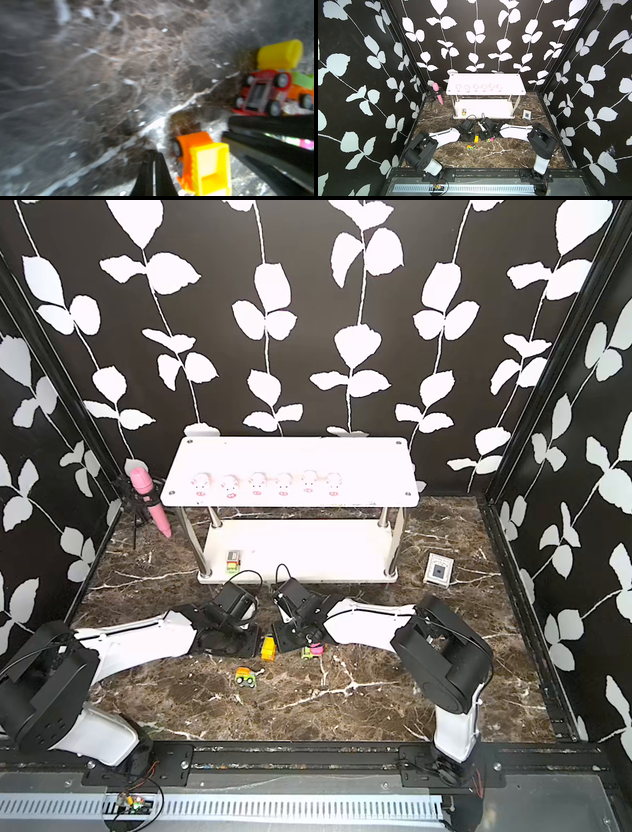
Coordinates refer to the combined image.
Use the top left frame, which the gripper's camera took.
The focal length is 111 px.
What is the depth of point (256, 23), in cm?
10.7
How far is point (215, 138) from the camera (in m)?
0.115
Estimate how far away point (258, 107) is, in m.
0.094
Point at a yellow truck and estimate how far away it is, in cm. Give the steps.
Location: (210, 166)
Edges: (183, 164), (230, 163)
Size in pixels = sqrt((230 - 183)**2 + (164 - 163)**2) = 47 px
Real size ~ 3.3 cm
Depth = focal length * real size / size in pixels = 111 * 3.3 / 47 = 7.8 cm
